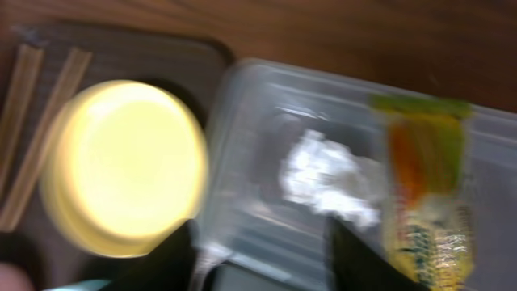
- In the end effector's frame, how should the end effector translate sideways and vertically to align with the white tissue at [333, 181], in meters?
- 0.062 meters right; 0.046 meters down
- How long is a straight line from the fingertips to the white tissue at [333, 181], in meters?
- 0.135 meters
